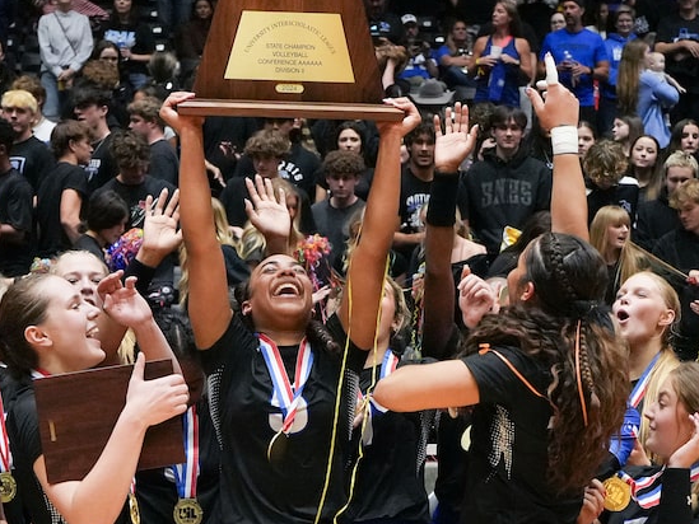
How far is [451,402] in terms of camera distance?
327 cm

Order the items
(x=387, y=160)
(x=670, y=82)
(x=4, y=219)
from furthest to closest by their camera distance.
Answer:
(x=670, y=82) → (x=4, y=219) → (x=387, y=160)

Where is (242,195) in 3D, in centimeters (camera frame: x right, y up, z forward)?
(-63, 39, 794)

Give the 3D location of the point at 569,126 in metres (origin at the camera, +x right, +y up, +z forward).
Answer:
(0.65, 0.40, 4.04)

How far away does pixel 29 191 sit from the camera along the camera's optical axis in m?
7.56

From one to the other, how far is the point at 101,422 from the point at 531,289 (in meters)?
1.12

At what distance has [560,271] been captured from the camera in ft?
11.1

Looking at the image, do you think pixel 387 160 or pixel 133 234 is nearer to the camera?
pixel 387 160

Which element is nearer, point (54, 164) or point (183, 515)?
point (183, 515)

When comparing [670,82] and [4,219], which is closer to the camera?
[4,219]

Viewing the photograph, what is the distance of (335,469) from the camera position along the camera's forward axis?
3.73 m

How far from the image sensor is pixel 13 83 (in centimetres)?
974

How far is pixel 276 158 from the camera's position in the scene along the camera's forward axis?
26.5 ft

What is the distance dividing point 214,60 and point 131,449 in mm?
1108

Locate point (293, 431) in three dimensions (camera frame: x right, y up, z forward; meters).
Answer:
(-0.15, -0.46, 3.66)

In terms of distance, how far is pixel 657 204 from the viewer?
7898mm

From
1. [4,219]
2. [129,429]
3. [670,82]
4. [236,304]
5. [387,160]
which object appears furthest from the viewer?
[670,82]

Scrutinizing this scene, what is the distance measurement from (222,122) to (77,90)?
3.31 feet

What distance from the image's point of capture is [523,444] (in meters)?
3.36

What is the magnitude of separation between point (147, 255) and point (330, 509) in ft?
3.26

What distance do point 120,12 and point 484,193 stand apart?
5.22 metres

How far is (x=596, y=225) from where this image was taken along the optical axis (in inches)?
266

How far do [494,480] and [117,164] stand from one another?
4558 millimetres
